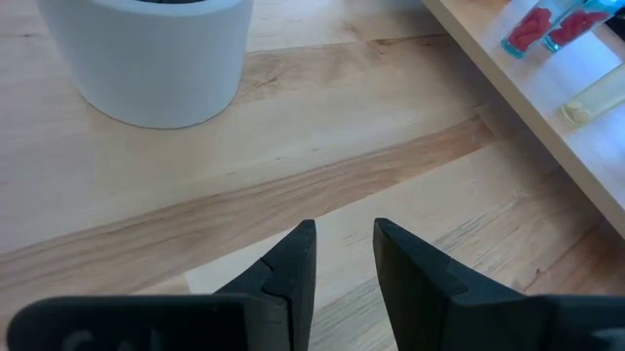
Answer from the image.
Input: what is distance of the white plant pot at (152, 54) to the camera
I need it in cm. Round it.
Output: 13 centimeters
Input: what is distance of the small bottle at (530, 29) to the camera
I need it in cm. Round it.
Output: 24 centimeters
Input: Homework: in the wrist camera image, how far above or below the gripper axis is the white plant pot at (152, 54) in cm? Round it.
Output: 6 centimeters up
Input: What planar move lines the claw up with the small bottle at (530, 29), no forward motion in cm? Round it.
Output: 16 centimeters right and 8 centimeters up
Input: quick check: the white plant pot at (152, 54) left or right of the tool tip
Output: Left
